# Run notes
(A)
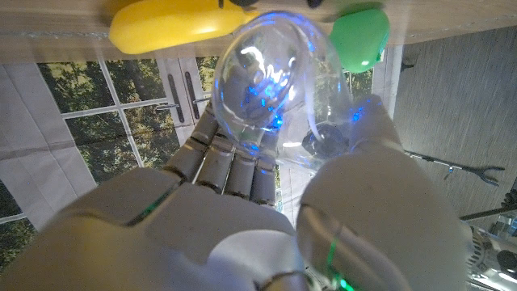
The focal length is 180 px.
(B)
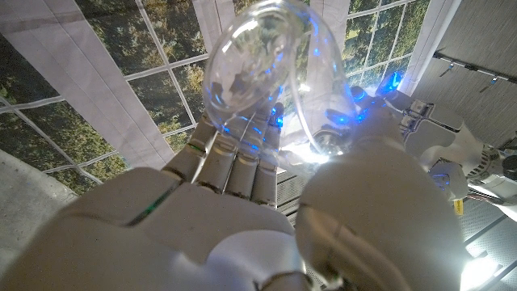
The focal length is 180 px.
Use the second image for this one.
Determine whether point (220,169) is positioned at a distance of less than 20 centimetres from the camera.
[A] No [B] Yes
B
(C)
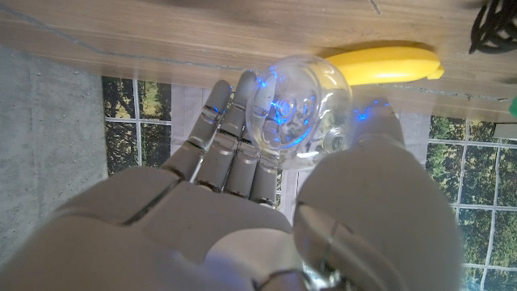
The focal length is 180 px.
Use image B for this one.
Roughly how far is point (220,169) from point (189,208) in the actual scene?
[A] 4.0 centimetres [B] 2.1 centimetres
A
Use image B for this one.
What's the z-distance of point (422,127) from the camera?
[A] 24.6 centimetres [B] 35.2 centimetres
A
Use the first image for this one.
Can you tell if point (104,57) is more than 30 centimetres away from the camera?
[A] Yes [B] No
A
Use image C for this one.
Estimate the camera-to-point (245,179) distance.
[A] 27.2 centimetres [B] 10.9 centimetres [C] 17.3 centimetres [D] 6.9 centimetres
B
